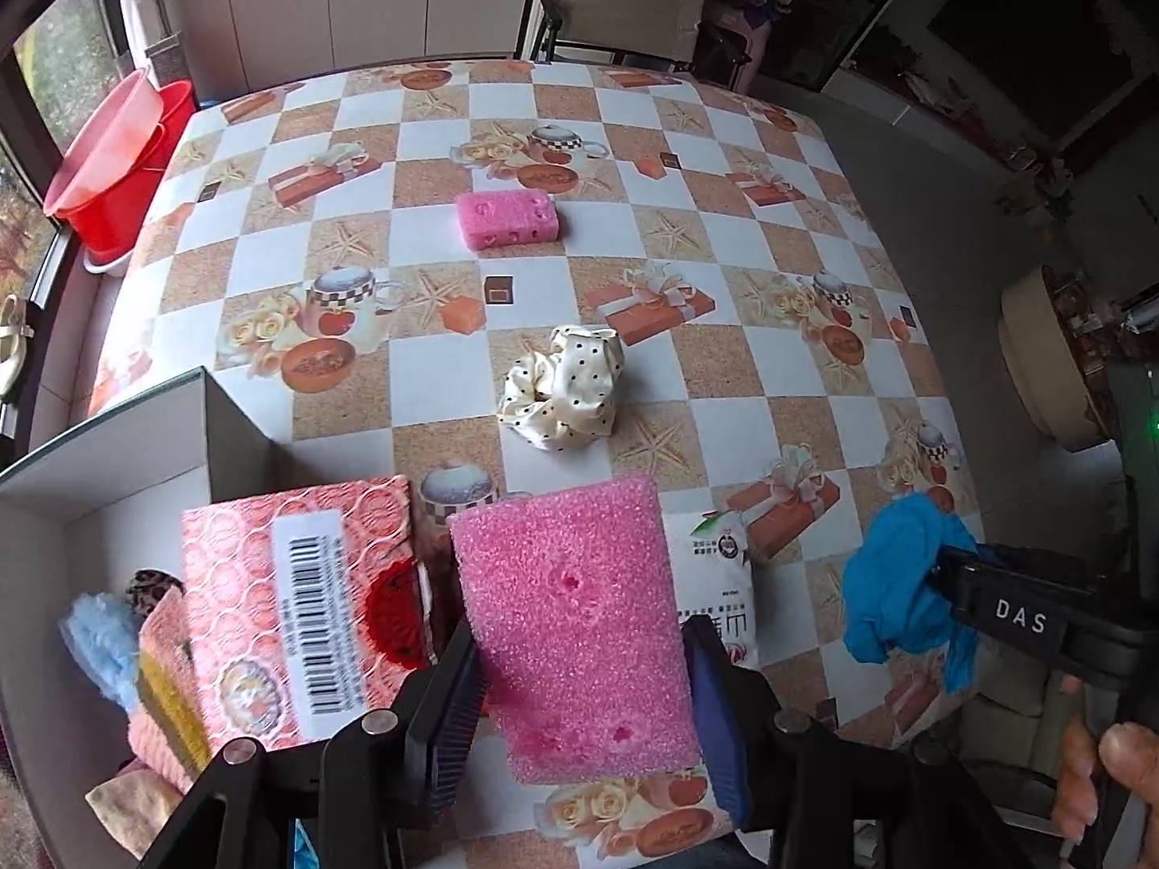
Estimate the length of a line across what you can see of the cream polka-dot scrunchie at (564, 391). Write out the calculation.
Actual size ≈ 6.6 cm
Opposite edges: (505, 374), (614, 394)
Size in the image = √((614 - 505)² + (394 - 374)²) = 111 px
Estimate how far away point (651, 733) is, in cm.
10.4
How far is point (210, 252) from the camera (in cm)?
26.8
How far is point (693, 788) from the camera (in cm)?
26.6
